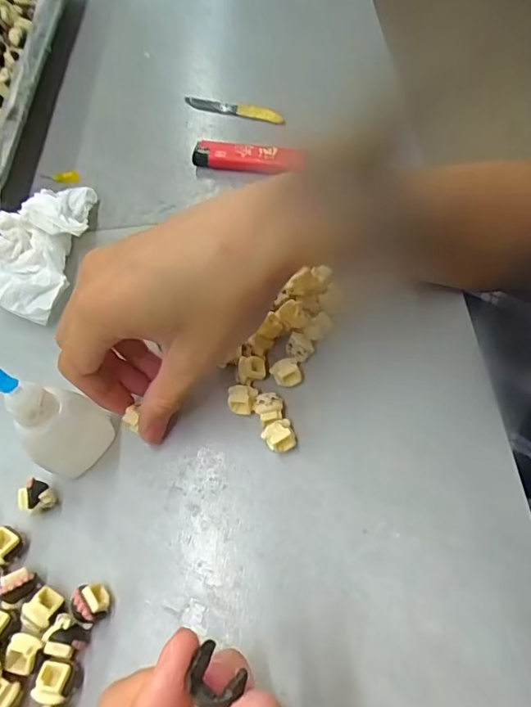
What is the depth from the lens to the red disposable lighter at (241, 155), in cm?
34.7
